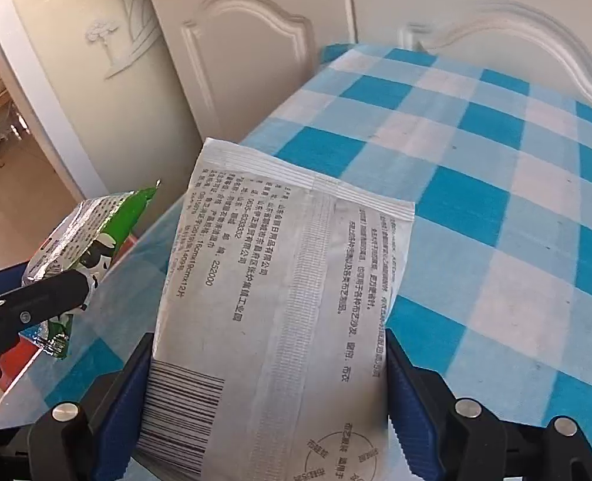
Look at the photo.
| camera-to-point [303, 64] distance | 491 mm |
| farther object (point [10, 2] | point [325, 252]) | point [10, 2] |
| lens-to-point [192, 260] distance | 117 mm |
